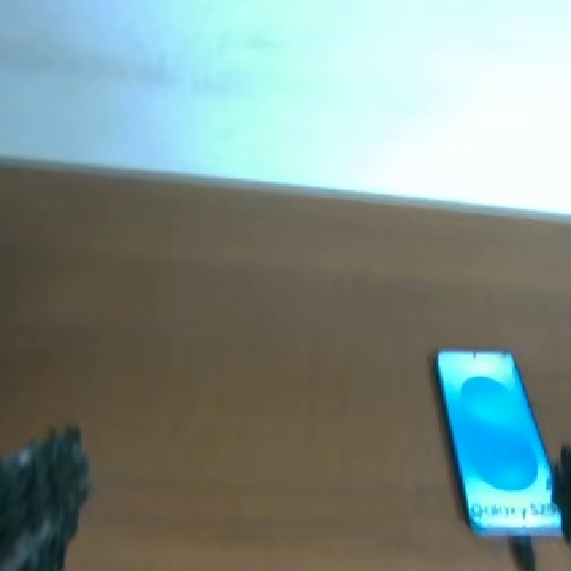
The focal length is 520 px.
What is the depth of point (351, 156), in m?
0.62
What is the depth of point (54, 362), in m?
0.43
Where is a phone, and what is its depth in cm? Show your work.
Pixel: (503, 462)
Edges: (478, 350), (518, 535)
Size in the image = √((518 - 478)² + (535 - 350)²) = 189 px
Actual size ≈ 15.7 cm
Depth = focal length × actual size / size in the image = 520 × 15.7 / 189 = 43.2 cm
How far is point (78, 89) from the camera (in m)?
0.57
